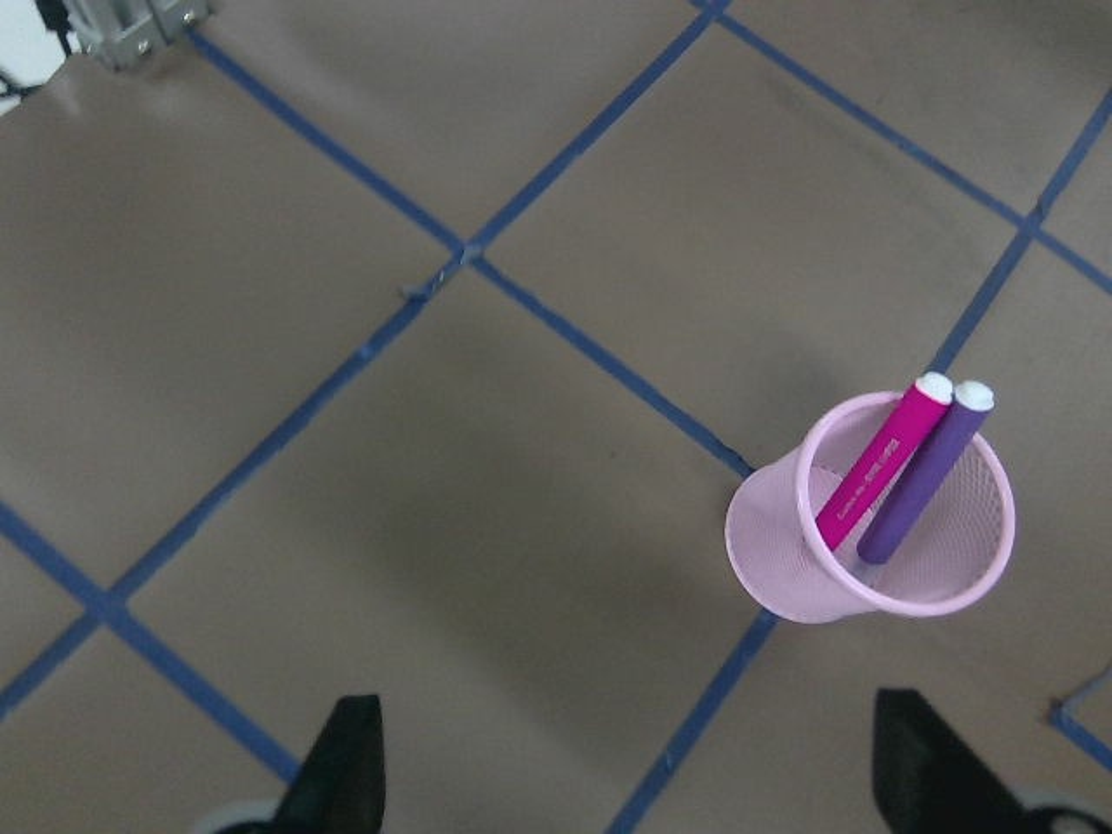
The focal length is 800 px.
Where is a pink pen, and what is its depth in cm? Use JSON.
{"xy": [925, 403], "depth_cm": 30.3}
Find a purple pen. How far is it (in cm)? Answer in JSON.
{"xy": [947, 442], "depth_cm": 30.8}
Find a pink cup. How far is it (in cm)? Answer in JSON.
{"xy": [951, 556], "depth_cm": 33.5}
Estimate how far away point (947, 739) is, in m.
0.12
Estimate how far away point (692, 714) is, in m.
0.40
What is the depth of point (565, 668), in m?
0.39
